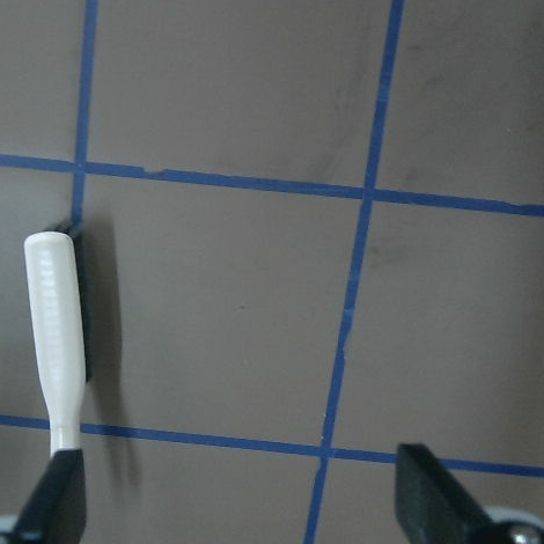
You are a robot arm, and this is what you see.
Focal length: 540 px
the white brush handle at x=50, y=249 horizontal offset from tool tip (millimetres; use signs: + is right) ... -126
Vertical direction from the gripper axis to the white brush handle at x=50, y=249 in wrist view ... up
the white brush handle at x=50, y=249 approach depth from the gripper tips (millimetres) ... 255
